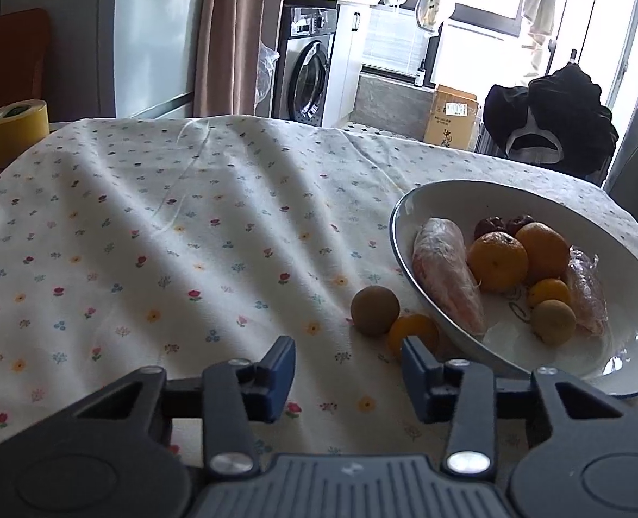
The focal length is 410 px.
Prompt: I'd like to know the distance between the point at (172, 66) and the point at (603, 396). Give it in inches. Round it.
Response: They're about 44 inches apart.

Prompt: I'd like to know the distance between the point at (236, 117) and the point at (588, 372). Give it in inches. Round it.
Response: They're about 17 inches apart.

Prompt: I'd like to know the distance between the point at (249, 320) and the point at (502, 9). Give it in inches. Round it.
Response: They're about 106 inches apart.

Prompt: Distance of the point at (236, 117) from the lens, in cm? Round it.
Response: Maybe 44 centimeters.

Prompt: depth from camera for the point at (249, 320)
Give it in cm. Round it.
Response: Maybe 20 centimeters.

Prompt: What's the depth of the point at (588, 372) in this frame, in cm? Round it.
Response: Looks like 19 centimeters.

